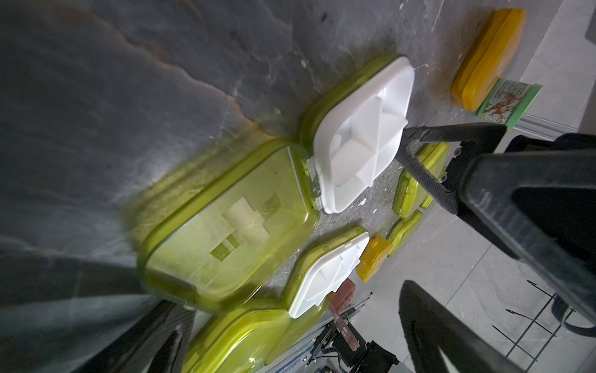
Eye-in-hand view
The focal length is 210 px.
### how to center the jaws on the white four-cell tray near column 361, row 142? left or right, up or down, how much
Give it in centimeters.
3.3 centimeters right / 5.5 centimeters up

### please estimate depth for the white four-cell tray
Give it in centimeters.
10.7 centimeters

